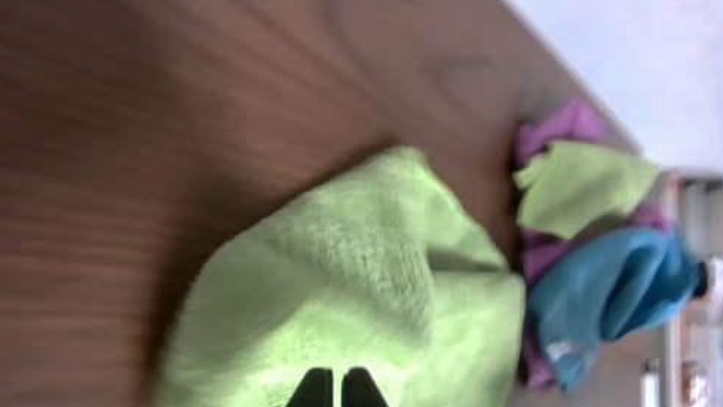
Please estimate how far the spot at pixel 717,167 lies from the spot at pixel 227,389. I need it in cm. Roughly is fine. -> 118cm
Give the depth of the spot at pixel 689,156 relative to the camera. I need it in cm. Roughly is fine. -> 97cm
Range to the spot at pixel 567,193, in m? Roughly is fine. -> 0.41m
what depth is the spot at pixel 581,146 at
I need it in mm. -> 418mm
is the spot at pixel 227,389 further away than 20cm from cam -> no
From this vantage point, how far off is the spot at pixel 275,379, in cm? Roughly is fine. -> 19cm
